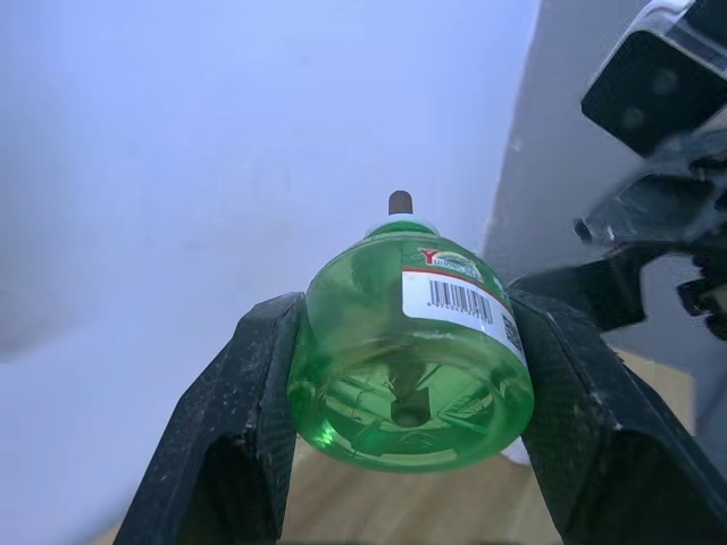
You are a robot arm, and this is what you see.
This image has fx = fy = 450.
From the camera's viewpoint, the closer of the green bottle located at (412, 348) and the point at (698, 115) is the green bottle located at (412, 348).
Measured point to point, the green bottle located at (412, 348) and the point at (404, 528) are 9.3 in apart.
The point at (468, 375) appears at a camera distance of 2.8 in.
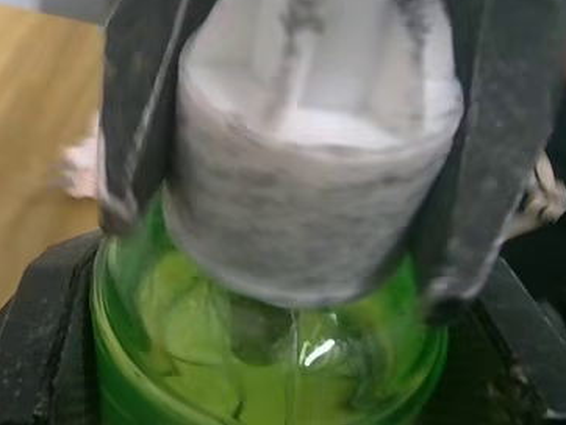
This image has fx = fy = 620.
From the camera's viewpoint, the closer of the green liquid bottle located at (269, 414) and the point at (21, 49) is the green liquid bottle located at (269, 414).
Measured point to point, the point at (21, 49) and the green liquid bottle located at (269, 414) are 18.3 in apart.
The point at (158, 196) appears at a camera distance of 2.4 in.
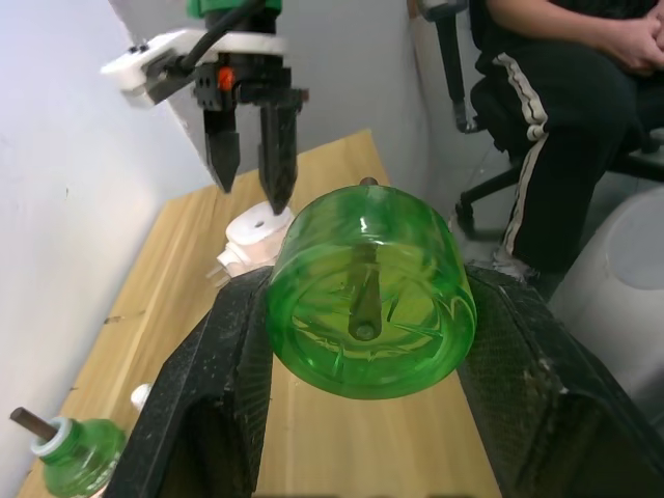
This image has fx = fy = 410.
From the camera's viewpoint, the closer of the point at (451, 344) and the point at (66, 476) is the point at (451, 344).
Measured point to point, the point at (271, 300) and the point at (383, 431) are 6.0 in apart.
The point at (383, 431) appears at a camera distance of 8.0 in.
